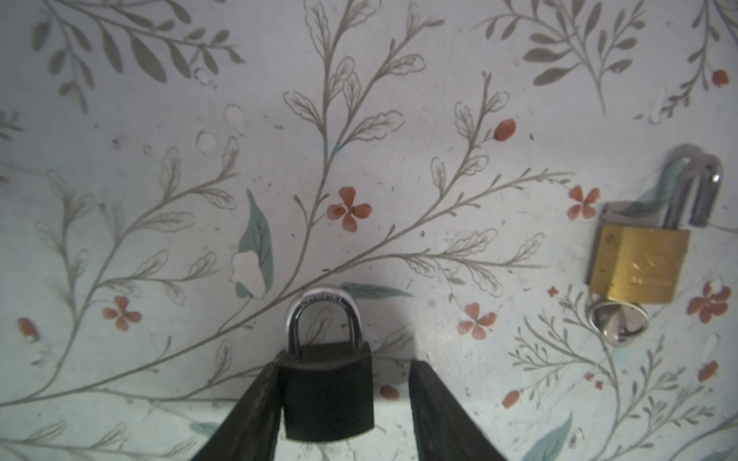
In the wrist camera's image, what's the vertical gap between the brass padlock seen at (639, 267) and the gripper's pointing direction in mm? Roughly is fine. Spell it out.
Up by thirty-eight millimetres
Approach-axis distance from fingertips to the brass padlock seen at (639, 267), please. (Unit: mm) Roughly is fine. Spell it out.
Nine millimetres
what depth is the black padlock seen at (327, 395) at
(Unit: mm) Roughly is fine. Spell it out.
Eighty-two millimetres
